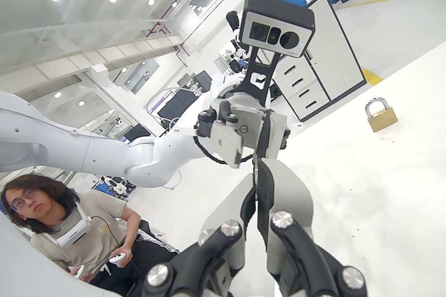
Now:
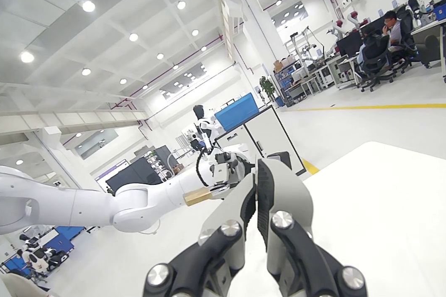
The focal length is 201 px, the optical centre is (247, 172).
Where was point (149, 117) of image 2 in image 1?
[184, 41]
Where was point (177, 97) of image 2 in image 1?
[209, 11]
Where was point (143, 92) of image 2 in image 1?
[173, 10]
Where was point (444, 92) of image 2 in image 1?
out of view
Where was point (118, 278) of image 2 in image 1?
[179, 201]
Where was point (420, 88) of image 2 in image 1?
out of view
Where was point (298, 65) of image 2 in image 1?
out of view
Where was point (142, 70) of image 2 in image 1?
out of view
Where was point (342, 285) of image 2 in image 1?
on the gripper
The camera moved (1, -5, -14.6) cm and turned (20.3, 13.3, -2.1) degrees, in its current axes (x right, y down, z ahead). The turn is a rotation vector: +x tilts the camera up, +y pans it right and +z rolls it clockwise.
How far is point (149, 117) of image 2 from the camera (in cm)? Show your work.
Match in image 1: (184, 41)
Lens distortion: small
Corrected for the turn = (184, 41) rotated by (-20.3, -13.3, 2.1) degrees = (146, 117)
Parallax in x = 146 - 149 = -3 px, too small to triangulate
Depth by eye ≈ 606.6 cm
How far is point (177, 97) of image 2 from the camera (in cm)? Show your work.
Match in image 1: (209, 11)
Lens distortion: too large to triangulate
Depth by eye ≈ 608.9 cm
